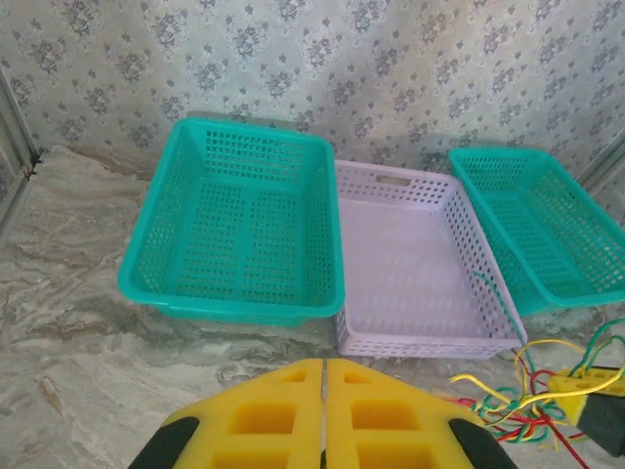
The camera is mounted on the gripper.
**Question:** Give the depth of the surface at x=139, y=106 relative to the camera. Use cm.
**Answer:** 64.4 centimetres

**Question:** How far from the camera would you say the surface at x=70, y=133 is? Use cm.
**Answer:** 66.4 centimetres

**Question:** Estimate how far from the lens the surface at x=110, y=235 is. Use cm.
**Answer:** 57.9 centimetres

**Question:** What depth does the camera see the surface at x=37, y=21 at? Use cm.
**Answer:** 52.9 centimetres

